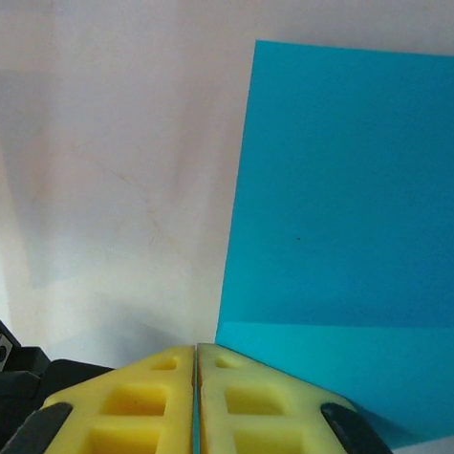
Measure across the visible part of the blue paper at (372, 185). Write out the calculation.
Physical size ≈ 6.4 cm
Opposite edges: (356, 402), (382, 53)
Apparent size = √((382 - 356)² + (402 - 53)²) = 350 px
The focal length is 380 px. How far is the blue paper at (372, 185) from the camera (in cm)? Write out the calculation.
Distance = focal length · physical size / apparent size = 380 · 6.4 / 350 = 6.9 cm
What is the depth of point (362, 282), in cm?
7.1
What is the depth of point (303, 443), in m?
0.058
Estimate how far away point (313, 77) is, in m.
0.072
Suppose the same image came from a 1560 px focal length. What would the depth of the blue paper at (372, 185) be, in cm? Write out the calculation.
Distance = focal length · physical size / apparent size = 1560 · 6.4 / 350 = 28.5 cm
